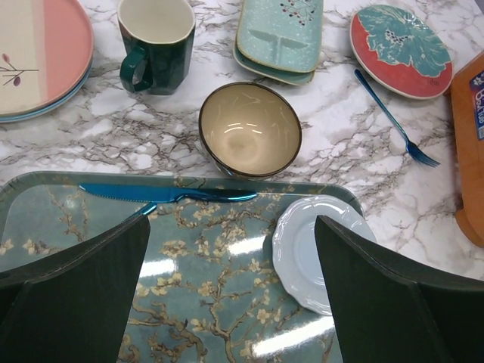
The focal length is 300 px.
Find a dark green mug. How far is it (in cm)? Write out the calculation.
Position in the image: (156, 28)
Edge pixels: (125, 47), (192, 47)
Size in the image = 192 - 125 = 67 px
True size ≈ 7.6 cm
Distance = focal length · true size / size in the image = 300 · 7.6 / 67 = 34.0 cm
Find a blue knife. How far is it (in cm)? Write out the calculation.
Position in the image: (134, 193)
Edge pixels: (86, 191), (251, 198)
Size in the image = √((251 - 86)² + (198 - 191)²) = 165 px
True size ≈ 20.1 cm
Distance = focal length · true size / size in the image = 300 · 20.1 / 165 = 36.5 cm
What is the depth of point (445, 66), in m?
0.555
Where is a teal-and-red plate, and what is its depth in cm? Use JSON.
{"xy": [401, 52], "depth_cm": 55.9}
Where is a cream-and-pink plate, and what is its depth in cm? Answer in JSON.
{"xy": [48, 35], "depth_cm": 38.2}
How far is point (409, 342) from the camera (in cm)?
6.7
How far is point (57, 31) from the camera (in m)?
0.386
